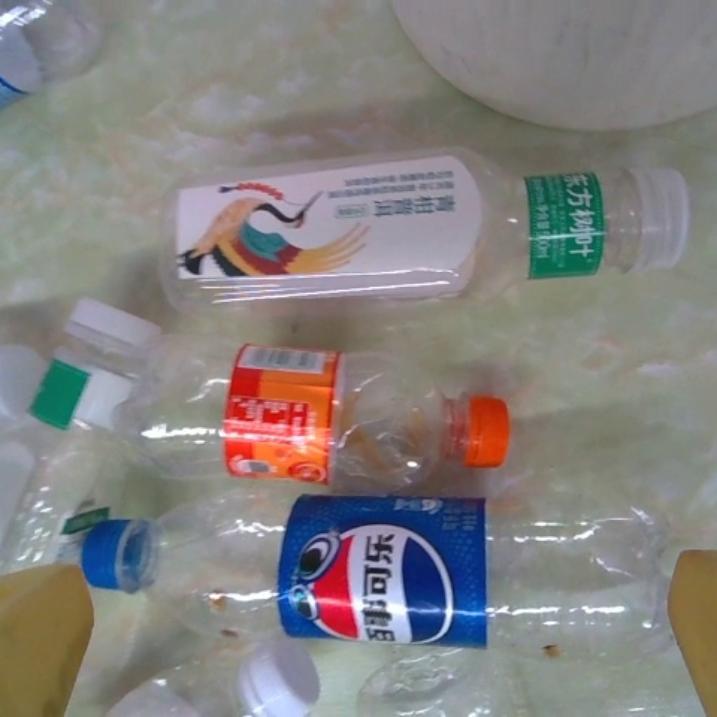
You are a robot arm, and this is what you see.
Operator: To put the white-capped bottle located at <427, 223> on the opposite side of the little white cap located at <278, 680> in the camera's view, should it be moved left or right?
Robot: left
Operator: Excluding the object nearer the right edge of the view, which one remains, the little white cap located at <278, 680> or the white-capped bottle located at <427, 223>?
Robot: the little white cap
